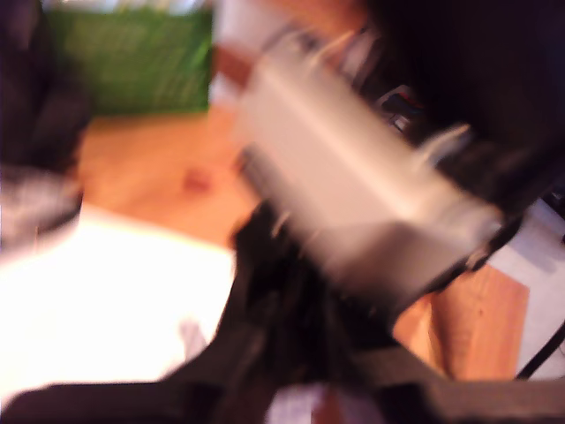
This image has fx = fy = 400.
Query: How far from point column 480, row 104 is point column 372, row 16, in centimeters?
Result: Looks like 3.2 centimeters.
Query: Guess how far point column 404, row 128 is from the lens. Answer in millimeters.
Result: It's about 90 millimeters away.
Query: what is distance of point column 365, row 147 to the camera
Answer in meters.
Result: About 0.088 meters from the camera.
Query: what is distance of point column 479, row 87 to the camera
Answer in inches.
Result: I'd say 3.5 inches.
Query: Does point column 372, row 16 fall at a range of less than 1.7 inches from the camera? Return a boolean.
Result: false
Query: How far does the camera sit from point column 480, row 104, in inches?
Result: Approximately 3.6 inches.
